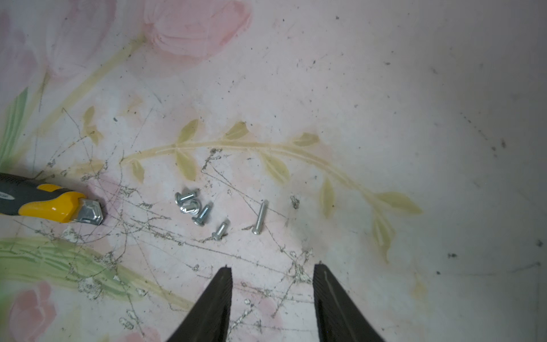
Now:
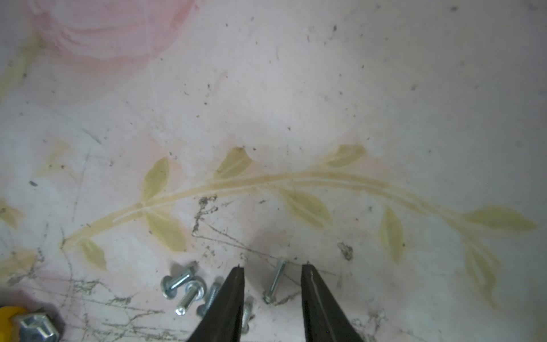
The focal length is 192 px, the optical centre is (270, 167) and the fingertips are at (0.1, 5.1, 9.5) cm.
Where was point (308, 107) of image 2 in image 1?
[289, 105]
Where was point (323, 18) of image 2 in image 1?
[308, 55]
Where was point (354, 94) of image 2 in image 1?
[319, 103]
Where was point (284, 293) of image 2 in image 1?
[250, 222]
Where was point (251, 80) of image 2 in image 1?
[259, 83]
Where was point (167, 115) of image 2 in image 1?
[204, 94]
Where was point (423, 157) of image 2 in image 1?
[355, 150]
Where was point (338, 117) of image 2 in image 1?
[306, 115]
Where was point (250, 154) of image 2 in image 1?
[248, 127]
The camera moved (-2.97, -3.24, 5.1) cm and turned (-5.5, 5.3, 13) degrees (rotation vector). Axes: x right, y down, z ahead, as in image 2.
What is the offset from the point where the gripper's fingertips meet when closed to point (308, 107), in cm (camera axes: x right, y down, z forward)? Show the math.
Same point in image 1: (289, 105)
Lens distortion: small
Without the rotation = (289, 105) rotated by (5.5, -5.3, -13) degrees = (255, 83)
Shift in x = 255 - 308 = -53 px
Pixels from centre = 255 - 270 = -15 px
Depth = (focal length × move right - pixels from centre × move ahead) / shift = (192 × (-2.97) - (-15) × 5.1) / (-53) = (-570.24 - (-76.5)) / (-53) = -493.74 / (-53) = 9.3 cm
Right of the camera ≈ 1.8 cm
Down from the camera ≈ -2.7 cm
From the fingertips = (right, down, depth) - fingertips = (1.8, -2.7, 9.3) - (0.1, 5.1, 9.5) = (1.7, -7.8, -0.2) cm
Between the fingers? no
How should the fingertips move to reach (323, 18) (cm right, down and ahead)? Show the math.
Same point in image 1: (308, 55)
Lens distortion: small
Without the rotation = (308, 55) rotated by (5.5, -5.3, -13) degrees = (262, 26)
Shift in x = 262 - 323 = -61 px
Pixels from centre = 262 - 270 = -8 px
Depth = (focal length × move right - pixels from centre × move ahead) / shift = (192 × (-2.97) - (-8) × 5.1) / (-61) = (-570.24 - (-40.8)) / (-61) = -529.44 / (-61) = 8.7 cm
Right of the camera ≈ 2.4 cm
Down from the camera ≈ -6.3 cm
From the fingertips = (right, down, depth) - fingertips = (2.4, -6.3, 8.7) - (0.1, 5.1, 9.5) = (2.3, -11.4, -0.8) cm
Between the fingers? no
